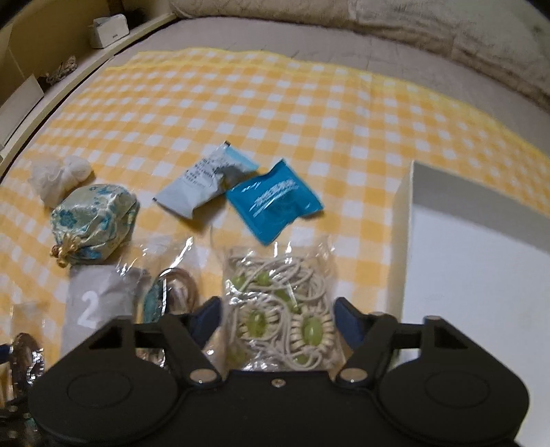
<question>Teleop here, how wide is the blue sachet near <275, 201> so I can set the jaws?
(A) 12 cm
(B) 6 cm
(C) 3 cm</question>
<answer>B</answer>
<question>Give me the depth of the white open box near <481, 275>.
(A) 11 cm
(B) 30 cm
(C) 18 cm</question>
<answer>C</answer>
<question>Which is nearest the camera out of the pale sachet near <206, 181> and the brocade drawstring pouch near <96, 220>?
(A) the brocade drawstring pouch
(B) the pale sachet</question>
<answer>A</answer>
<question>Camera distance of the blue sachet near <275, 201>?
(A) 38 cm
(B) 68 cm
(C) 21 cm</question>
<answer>C</answer>
